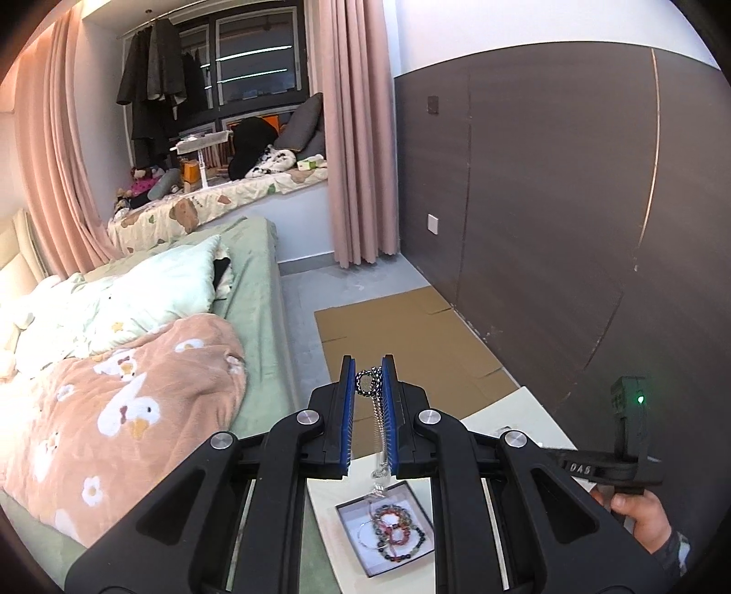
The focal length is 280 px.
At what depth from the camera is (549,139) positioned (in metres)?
0.597

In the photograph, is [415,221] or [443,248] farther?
[415,221]

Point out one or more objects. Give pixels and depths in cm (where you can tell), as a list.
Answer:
- silver chain necklace (378, 430)
- open white jewelry box (386, 535)
- peach duvet (119, 402)
- dark panelled wall (571, 206): 60.5 cm

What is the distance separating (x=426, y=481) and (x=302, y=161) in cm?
166.1

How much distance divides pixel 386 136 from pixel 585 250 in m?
1.216

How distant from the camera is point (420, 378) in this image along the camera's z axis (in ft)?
3.511

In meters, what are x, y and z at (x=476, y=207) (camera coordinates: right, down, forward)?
(0.451, -0.347, 1.043)

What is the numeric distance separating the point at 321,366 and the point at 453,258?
789mm

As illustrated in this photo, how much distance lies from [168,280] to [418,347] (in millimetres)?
1018

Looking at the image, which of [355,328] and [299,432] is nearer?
[299,432]

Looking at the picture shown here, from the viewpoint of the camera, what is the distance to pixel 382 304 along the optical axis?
1.488 metres

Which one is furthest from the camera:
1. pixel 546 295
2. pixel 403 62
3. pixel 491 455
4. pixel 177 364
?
pixel 403 62

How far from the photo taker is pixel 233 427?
1.486 ft

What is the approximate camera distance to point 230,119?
6.156ft

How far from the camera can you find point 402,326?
1.339 m

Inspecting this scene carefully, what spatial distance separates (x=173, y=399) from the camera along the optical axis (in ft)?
1.332

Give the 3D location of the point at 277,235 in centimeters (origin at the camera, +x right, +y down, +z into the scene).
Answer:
(-54.4, -35.5, 164.8)

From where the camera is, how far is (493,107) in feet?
2.485
